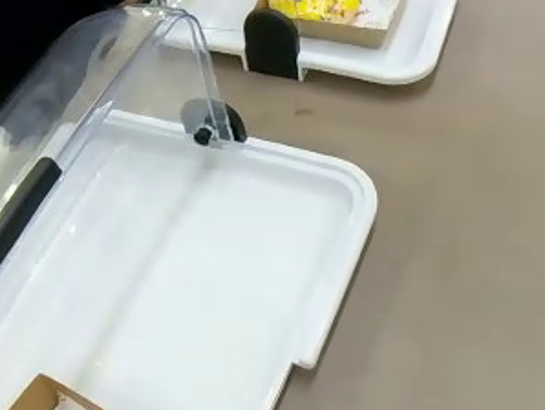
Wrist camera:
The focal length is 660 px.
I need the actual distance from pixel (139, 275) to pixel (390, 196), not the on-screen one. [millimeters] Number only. 219
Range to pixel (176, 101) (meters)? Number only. 0.526
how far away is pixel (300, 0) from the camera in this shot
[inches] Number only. 26.3
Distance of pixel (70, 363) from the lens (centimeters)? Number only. 48.3
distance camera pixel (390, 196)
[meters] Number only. 0.555
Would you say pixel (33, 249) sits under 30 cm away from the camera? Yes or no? No
